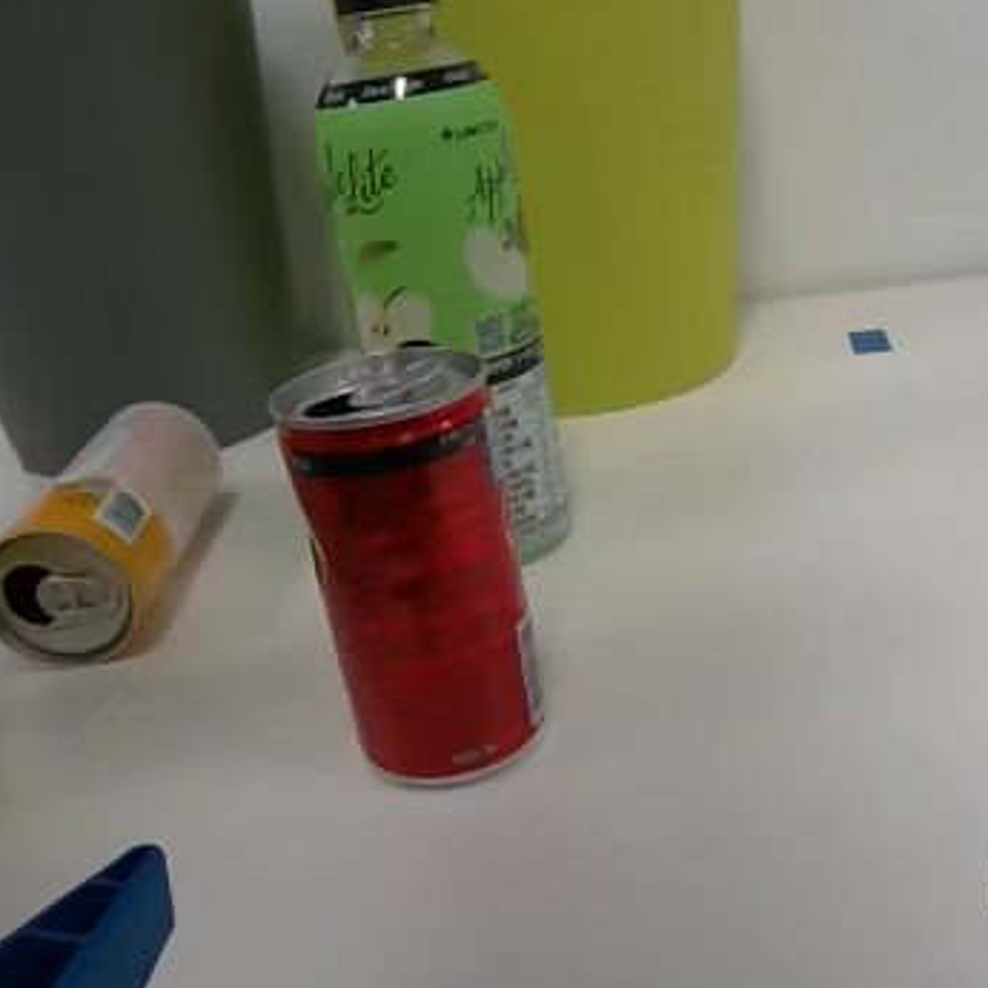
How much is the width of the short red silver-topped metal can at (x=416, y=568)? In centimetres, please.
5.0 cm

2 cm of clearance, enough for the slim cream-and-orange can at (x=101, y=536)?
no

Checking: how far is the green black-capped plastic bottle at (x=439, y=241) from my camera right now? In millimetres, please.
349 mm

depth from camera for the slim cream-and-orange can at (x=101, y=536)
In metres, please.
0.370 m

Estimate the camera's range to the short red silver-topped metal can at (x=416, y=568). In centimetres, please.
26.6 cm

